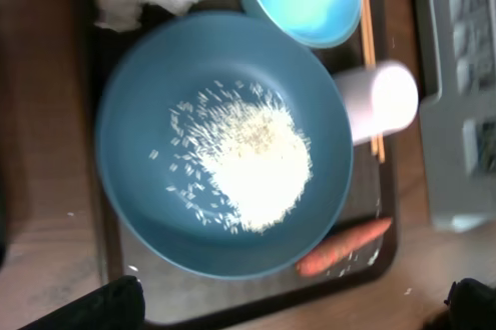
To reach the orange carrot in this image, which way should the shallow black rectangular tray at (265, 295) go vertically? Answer in JSON.
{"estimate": "up"}
if the gripper stays where it is, does the shallow black rectangular tray at (265, 295) have to go left to line up with it? Answer in JSON.
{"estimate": false}
Consider the shallow black rectangular tray at (265, 295). Is the orange carrot to its right or its left in the image? Answer in JSON.
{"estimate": "right"}
fingertips short of the orange carrot after moving the gripper 8.3 cm forward? Answer in JSON.
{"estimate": true}
